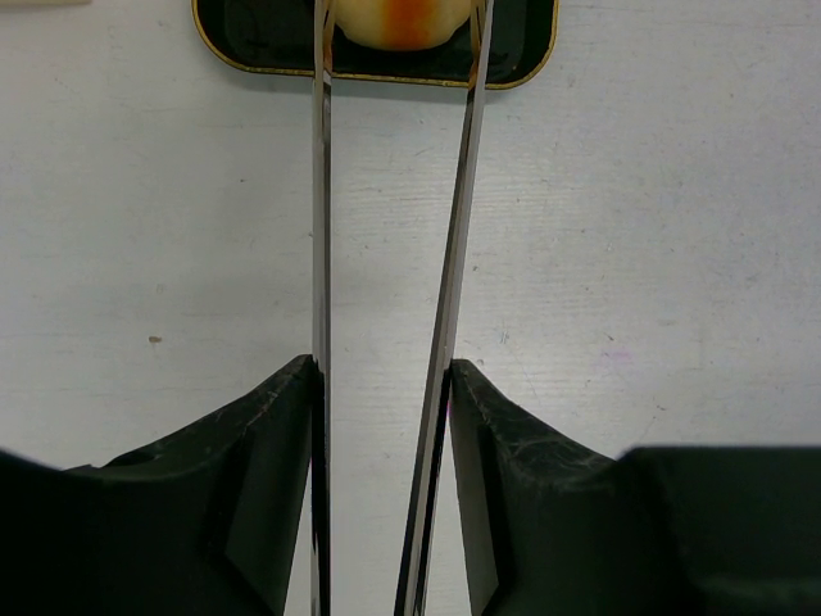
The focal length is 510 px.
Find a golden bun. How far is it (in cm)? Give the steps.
Location: (400, 19)
Endpoints: (338, 25), (461, 25)
Size in the image = 461 - 338 = 123 px
Real size ≈ 6.1 cm
Depth = focal length · real size / size in the image = 510 · 6.1 / 123 = 25.3 cm
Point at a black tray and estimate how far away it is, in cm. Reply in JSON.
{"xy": [526, 58], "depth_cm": 27.0}
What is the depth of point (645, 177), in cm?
29.4
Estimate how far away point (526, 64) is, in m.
0.267
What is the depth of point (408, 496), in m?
0.307
